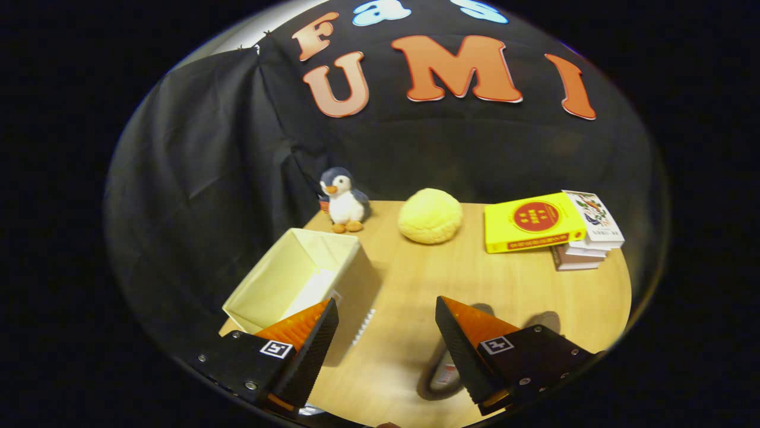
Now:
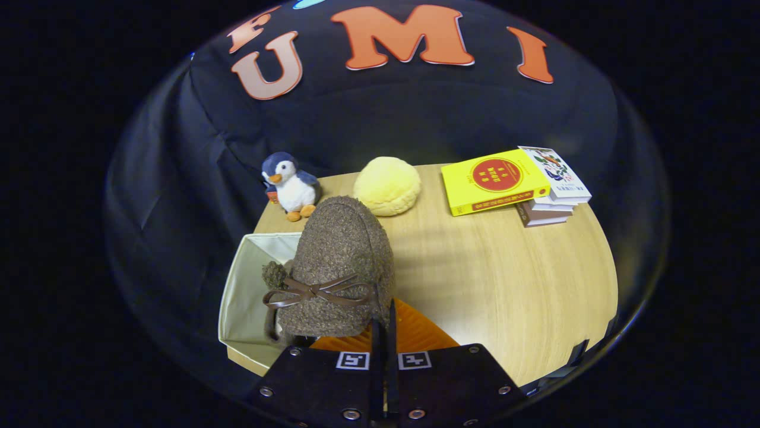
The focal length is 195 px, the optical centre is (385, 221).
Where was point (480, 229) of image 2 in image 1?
[512, 268]
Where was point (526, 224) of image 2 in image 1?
[557, 268]
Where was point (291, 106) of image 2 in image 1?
[355, 127]
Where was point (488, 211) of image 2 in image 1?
[522, 252]
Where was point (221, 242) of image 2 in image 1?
[263, 235]
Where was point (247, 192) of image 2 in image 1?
[301, 201]
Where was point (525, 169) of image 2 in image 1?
[565, 212]
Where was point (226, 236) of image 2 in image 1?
[270, 232]
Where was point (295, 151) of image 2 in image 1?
[353, 171]
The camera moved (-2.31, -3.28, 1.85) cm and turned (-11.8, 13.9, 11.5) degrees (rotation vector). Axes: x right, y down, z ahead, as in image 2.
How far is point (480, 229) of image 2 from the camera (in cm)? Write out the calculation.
Same point in image 1: (512, 268)
Lens distortion: too large to triangulate
Depth ≈ 43.1 cm
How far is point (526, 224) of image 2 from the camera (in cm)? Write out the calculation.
Same point in image 1: (557, 268)
Lens distortion: too large to triangulate
Depth ≈ 39.3 cm
